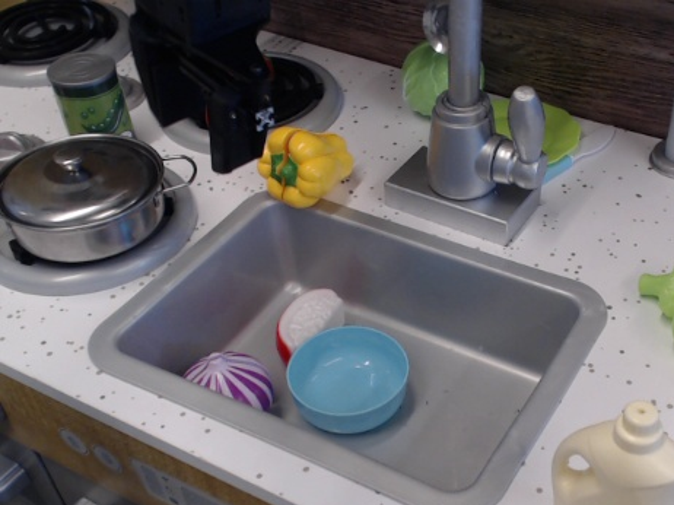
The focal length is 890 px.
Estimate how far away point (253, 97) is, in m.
0.422
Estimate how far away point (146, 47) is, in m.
0.438
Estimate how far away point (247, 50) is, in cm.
41.6
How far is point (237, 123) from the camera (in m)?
0.424
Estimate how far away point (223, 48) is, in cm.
41.4
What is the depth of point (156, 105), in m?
0.466
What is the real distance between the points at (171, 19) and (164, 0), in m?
0.009
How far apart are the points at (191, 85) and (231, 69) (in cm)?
8.0
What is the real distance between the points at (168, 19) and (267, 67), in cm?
5.3
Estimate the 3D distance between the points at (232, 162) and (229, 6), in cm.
7.4
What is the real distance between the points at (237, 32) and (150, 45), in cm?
5.0
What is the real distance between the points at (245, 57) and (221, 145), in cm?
4.8
